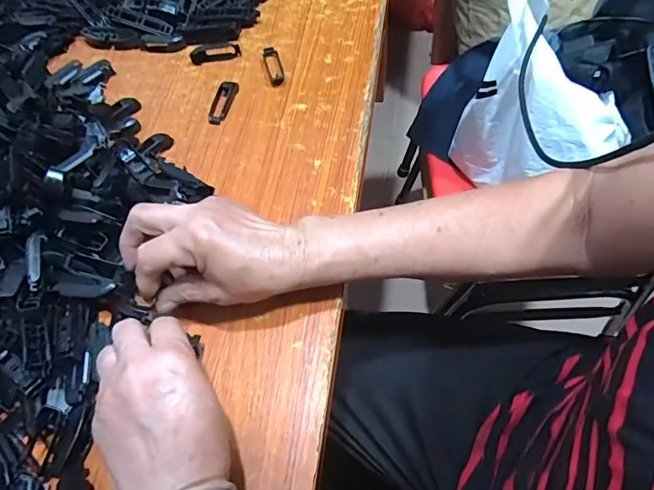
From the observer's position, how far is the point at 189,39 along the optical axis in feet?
1.793

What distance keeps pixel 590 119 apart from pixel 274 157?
1.103 ft

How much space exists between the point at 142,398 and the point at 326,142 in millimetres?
289

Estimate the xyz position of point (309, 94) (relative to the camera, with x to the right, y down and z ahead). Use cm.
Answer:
(-1.8, -15.8, 49.8)

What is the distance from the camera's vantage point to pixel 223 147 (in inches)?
18.84

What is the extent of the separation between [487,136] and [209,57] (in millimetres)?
338

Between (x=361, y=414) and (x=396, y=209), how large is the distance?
221 mm

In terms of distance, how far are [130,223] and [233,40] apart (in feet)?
0.987

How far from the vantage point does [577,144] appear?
50.6 centimetres

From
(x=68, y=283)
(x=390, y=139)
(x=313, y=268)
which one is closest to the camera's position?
(x=313, y=268)

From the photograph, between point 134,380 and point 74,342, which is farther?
point 74,342

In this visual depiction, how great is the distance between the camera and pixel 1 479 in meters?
0.324

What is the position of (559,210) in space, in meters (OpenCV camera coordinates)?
(0.165, -0.025, 0.337)

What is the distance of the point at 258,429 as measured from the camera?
1.143 ft

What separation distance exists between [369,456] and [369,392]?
62 millimetres

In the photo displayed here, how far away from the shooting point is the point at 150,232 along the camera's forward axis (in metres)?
0.346

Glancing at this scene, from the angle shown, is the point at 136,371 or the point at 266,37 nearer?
the point at 136,371

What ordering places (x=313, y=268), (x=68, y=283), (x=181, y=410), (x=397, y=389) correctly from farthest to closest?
(x=397, y=389), (x=68, y=283), (x=313, y=268), (x=181, y=410)

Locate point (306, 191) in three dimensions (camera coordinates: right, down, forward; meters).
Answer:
(-0.019, -0.050, 0.442)

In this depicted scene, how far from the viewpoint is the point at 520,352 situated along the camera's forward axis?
0.437 metres

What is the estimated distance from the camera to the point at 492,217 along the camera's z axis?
0.343 meters

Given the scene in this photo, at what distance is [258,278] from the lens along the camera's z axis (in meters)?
0.332

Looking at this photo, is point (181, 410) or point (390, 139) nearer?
point (181, 410)
